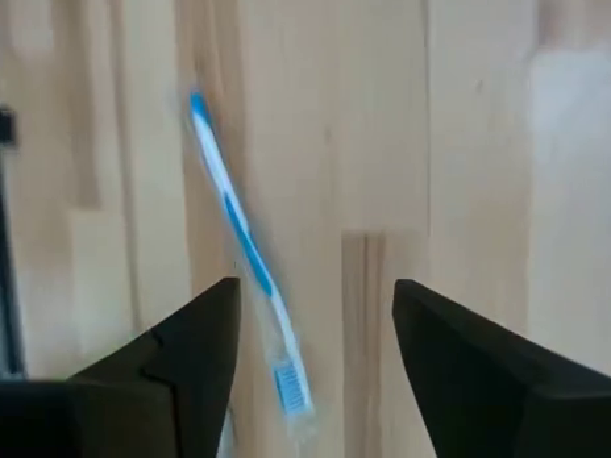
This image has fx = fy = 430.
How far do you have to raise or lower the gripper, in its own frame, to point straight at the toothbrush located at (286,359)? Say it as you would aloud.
four inches down
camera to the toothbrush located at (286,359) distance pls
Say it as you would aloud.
nine inches
